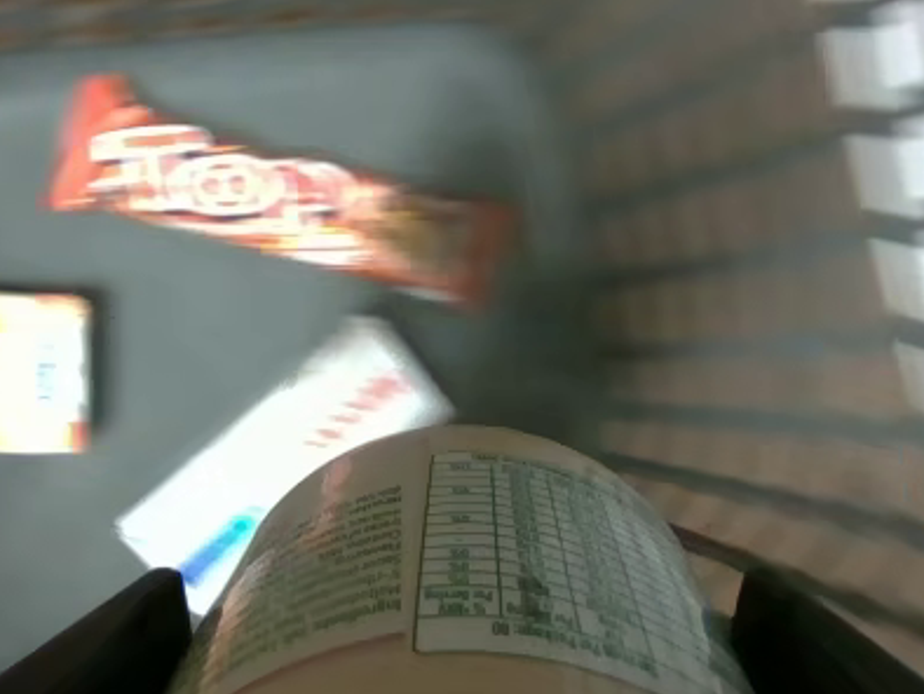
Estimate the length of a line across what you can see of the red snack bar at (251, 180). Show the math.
Physical size ≈ 18.9 cm
Endpoints: (64, 137), (507, 240)
Size in the image = √((507 − 64)² + (240 − 137)²) = 455 px
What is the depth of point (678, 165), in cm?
31.1
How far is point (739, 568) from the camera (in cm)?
27.5
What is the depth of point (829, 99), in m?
0.25
